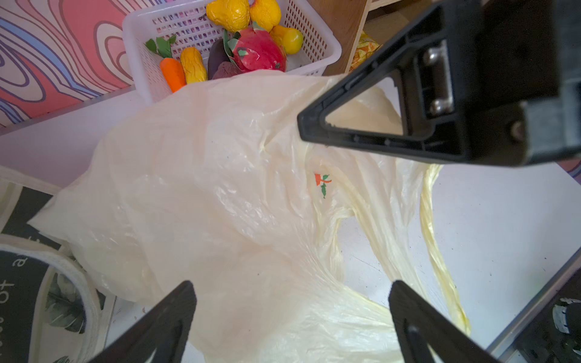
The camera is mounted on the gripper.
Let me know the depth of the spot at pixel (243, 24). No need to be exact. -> The depth is 42 cm.
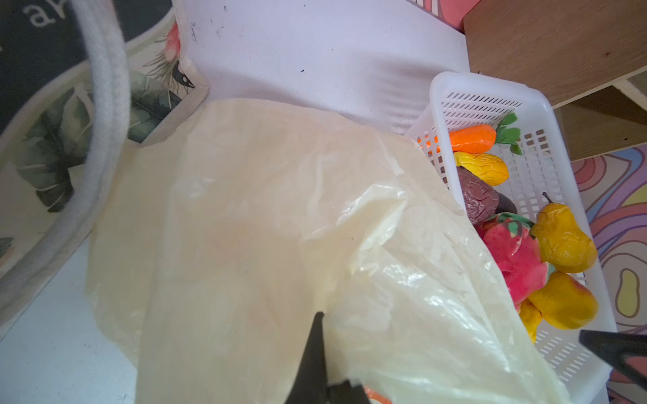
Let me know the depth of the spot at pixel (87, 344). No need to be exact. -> The depth is 17 cm.
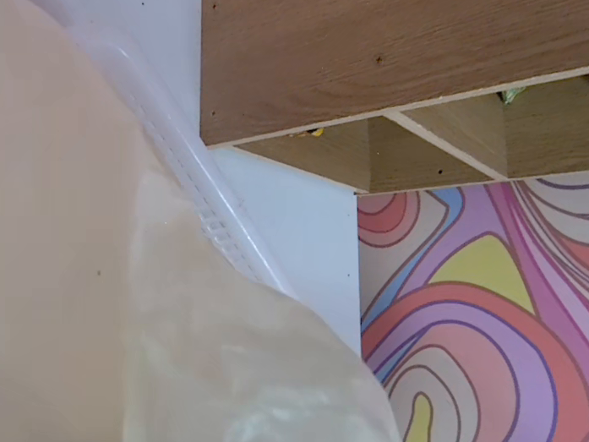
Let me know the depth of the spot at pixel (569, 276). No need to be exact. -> The depth is 73 cm.
